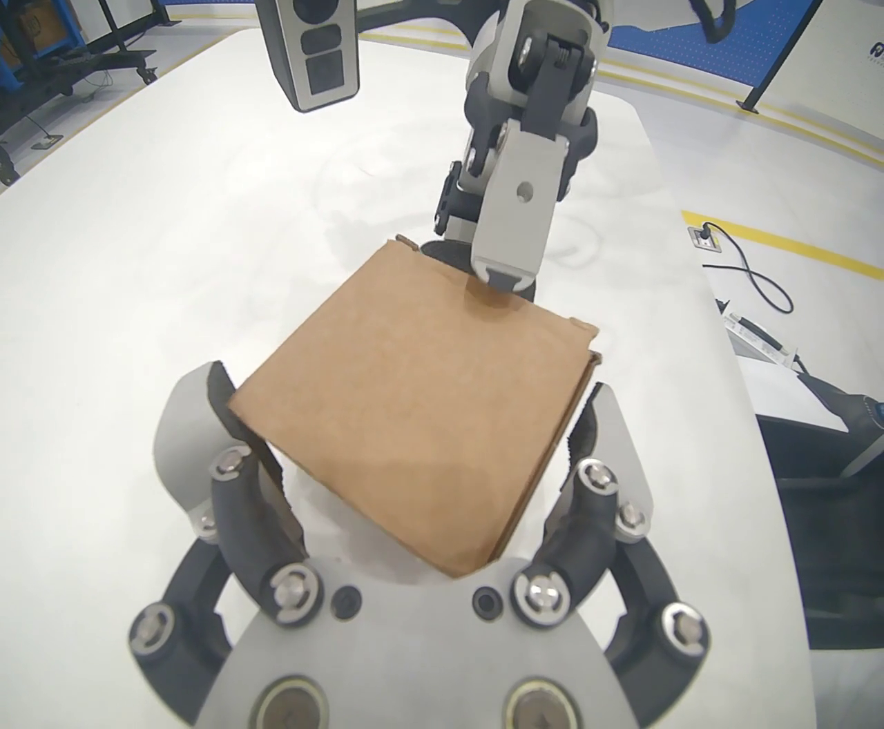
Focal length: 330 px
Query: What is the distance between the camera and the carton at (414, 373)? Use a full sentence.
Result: The carton at (414, 373) has a depth from the camera of 96 millimeters.
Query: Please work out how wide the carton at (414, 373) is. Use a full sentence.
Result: The real-world width of the carton at (414, 373) is close to 83 millimeters.
